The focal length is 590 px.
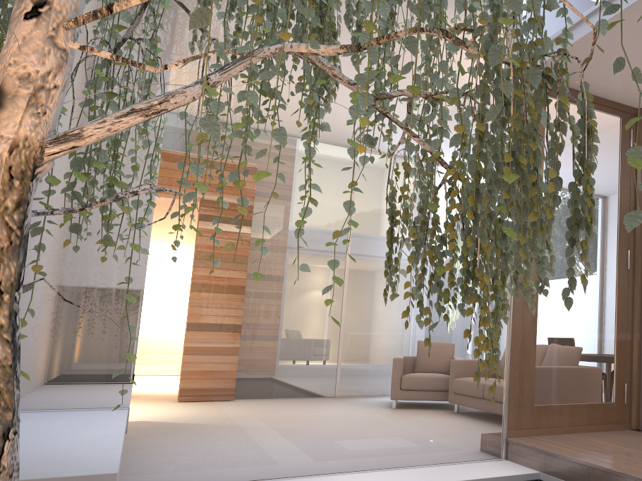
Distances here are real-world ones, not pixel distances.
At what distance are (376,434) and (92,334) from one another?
1.50m

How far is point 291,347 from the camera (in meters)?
3.35

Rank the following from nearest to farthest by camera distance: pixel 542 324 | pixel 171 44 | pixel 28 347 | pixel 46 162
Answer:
pixel 46 162 < pixel 28 347 < pixel 171 44 < pixel 542 324

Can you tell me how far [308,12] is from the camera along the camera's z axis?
35.7 inches

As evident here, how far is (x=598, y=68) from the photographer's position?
3.71 m

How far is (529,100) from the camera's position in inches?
39.0

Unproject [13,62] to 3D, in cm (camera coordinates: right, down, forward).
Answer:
(-40, -24, 96)

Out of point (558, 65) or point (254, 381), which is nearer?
point (558, 65)

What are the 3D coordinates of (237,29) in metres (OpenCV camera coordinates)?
(-0.26, -0.66, 2.05)

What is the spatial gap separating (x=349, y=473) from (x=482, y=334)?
2.29m

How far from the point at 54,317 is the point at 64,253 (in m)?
0.29

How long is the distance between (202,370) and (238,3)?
2.17m

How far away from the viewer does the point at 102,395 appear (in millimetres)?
3125

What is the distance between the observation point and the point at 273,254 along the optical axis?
11.1 feet

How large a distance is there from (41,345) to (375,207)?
1.70 meters

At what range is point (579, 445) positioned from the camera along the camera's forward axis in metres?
3.27

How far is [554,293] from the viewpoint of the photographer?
12.5 feet

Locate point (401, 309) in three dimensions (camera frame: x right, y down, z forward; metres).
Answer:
(0.46, 0.41, 3.53)

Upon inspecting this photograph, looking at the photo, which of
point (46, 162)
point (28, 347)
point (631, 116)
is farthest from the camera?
point (631, 116)

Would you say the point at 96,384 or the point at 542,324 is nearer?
the point at 96,384

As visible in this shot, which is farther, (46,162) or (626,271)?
(626,271)

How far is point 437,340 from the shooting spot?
3.56 metres

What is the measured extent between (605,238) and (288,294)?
7.52 feet
